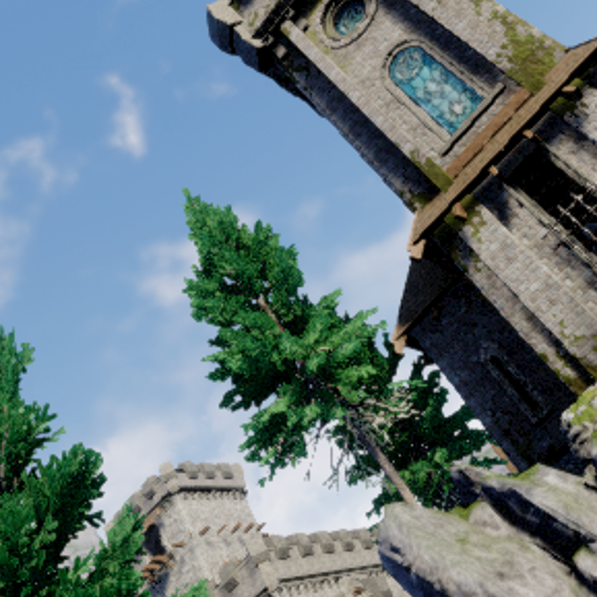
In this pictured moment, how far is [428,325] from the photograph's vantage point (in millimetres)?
20681

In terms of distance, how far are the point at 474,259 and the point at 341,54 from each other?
9017 mm

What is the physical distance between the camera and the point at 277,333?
18.4 m

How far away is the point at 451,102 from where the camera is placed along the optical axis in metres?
18.3

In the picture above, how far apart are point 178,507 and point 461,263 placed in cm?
5764

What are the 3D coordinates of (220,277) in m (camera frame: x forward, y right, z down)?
(19.90, -2.34, -0.71)

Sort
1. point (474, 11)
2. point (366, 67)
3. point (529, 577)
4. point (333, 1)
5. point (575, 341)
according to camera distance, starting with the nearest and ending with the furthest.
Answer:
point (529, 577), point (575, 341), point (474, 11), point (366, 67), point (333, 1)

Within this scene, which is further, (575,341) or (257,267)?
(257,267)

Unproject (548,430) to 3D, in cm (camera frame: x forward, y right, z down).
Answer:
(1775, 665, 343)

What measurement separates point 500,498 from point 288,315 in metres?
8.84

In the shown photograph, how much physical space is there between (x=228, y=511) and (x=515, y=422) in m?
58.4

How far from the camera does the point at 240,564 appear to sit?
5395 cm

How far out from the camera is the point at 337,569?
58082 mm

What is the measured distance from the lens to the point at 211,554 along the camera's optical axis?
216 feet

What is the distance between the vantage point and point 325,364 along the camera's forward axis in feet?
58.5

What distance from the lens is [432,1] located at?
61.6 feet

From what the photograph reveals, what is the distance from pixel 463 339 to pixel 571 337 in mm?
5296

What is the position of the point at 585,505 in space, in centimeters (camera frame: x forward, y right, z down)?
(1240, 529, 374)

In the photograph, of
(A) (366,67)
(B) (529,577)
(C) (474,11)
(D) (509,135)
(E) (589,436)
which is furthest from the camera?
(A) (366,67)

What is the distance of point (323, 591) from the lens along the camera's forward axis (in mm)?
55354

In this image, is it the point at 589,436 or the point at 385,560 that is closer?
the point at 589,436

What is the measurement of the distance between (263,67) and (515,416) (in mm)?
15057

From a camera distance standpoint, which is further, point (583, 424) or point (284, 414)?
point (284, 414)
